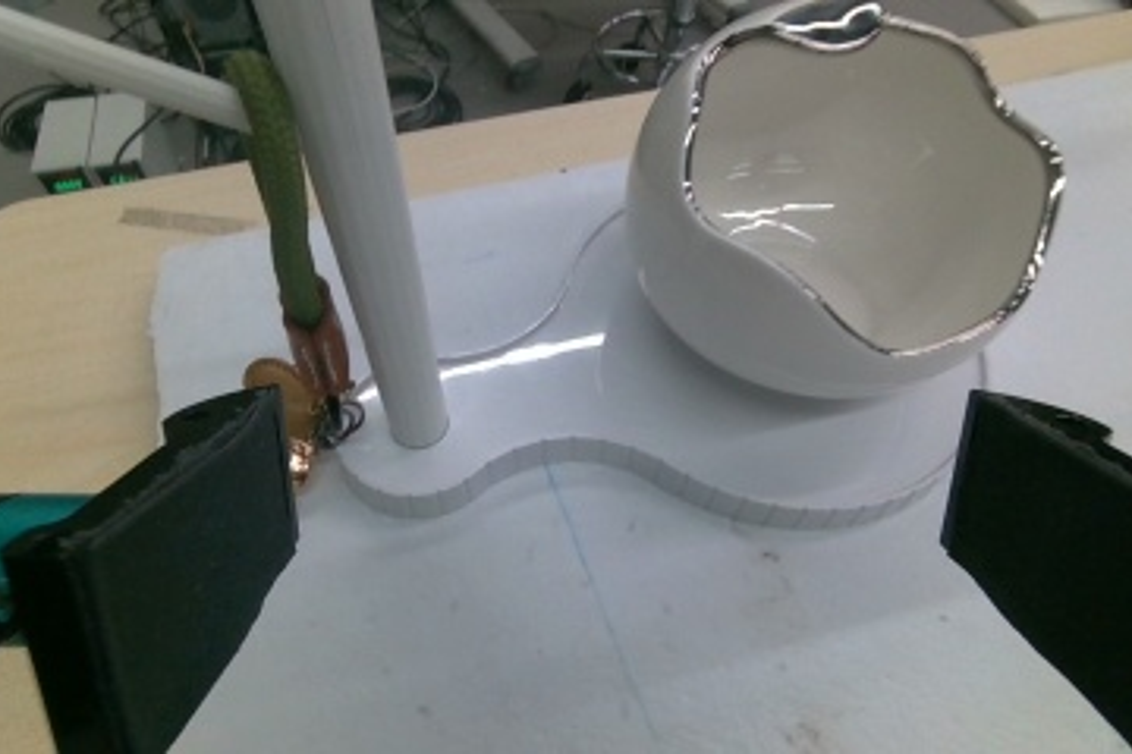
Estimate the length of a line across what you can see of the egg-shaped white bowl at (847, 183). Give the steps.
Actual span ≈ 13.0 cm
Edge pixels: (646, 126), (1032, 280)
Span in pixels = √((1032 − 646)² + (280 − 126)²) = 416 px
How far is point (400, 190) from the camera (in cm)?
15.4
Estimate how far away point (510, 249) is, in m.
0.305
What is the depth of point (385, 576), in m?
0.223
